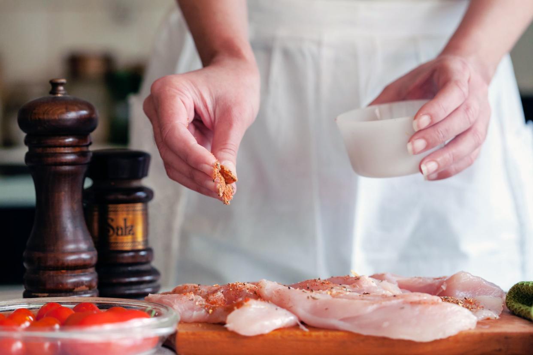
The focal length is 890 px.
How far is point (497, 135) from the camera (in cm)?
104.5
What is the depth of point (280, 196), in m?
1.033
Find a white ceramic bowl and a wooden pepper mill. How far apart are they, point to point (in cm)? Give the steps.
White ceramic bowl: pixel (381, 138), depth ≈ 76.9 cm
Wooden pepper mill: pixel (58, 195), depth ≈ 71.2 cm
Offset in the image plane ≈ 27.2 cm
Depth offset = 76.9 - 71.2 = 5.7 cm
Total distance = sqrt(offset in the image plane^2 + depth offset^2) = sqrt(27.2^2 + 5.7^2) = 27.8 cm
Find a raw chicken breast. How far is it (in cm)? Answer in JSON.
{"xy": [372, 312], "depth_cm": 61.6}
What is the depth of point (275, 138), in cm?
102.7
